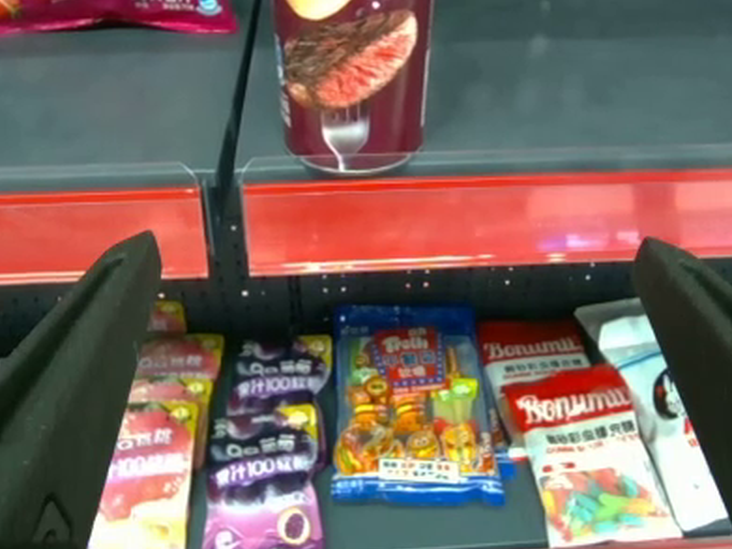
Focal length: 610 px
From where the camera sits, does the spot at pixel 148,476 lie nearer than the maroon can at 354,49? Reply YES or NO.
NO
